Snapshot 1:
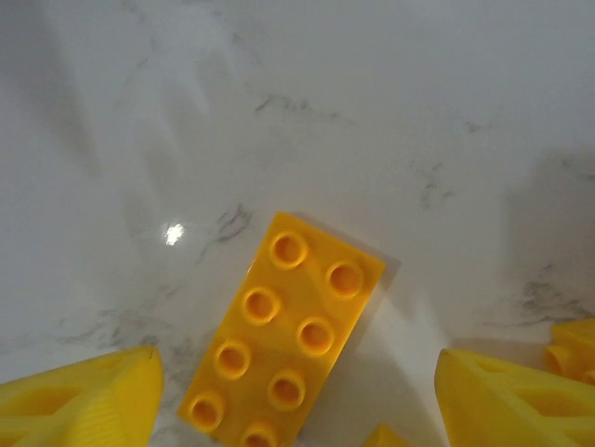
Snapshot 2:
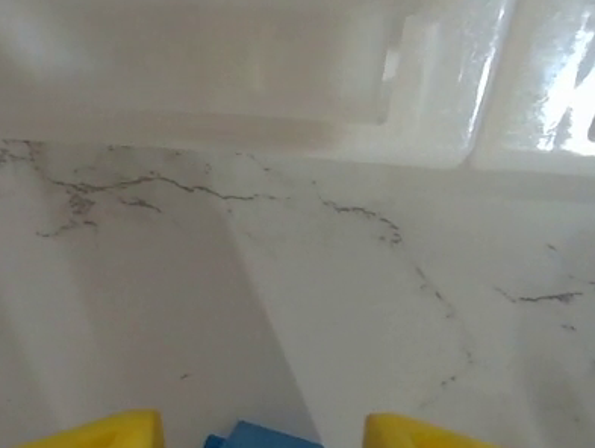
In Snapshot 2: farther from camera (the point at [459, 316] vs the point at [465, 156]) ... The point at [459, 316]
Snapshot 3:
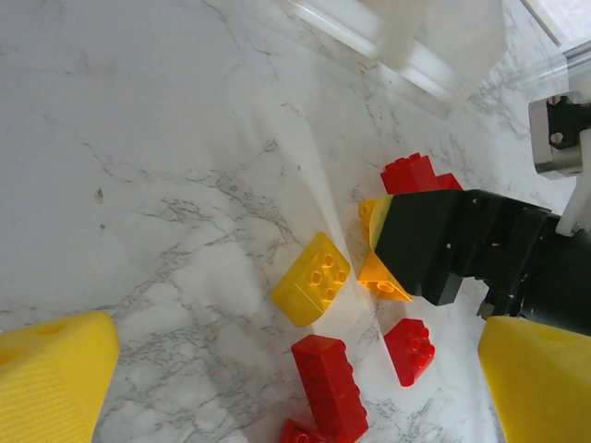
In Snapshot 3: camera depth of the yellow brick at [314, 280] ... 237 mm
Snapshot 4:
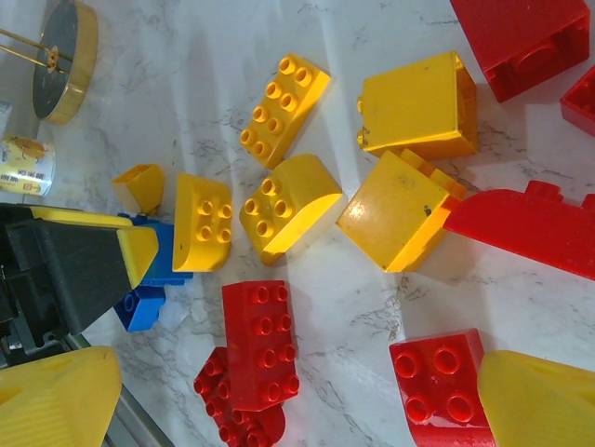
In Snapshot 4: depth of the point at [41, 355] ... 181 mm
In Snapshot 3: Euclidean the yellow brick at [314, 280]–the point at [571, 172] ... 154 mm
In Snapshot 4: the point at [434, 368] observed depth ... 138 mm
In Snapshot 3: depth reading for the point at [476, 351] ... 379 mm
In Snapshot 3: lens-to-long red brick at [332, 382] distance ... 221 mm
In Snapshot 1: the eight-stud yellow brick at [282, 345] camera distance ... 93 mm
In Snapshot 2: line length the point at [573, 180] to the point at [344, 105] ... 63 mm
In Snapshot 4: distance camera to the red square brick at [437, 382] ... 137 mm
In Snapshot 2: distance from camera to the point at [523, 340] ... 127 mm
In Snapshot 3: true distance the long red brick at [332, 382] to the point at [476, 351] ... 234 mm
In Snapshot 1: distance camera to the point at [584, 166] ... 94 mm
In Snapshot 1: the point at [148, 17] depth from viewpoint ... 115 mm
